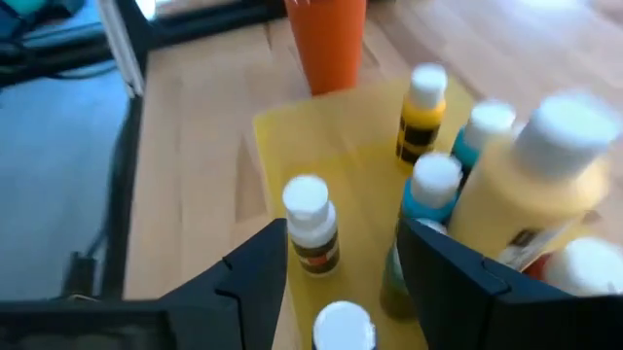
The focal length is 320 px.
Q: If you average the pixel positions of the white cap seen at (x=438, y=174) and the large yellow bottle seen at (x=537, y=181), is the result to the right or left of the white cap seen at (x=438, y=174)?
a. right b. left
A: a.
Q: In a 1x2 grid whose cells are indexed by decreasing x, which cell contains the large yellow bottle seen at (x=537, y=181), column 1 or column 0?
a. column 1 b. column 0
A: b.
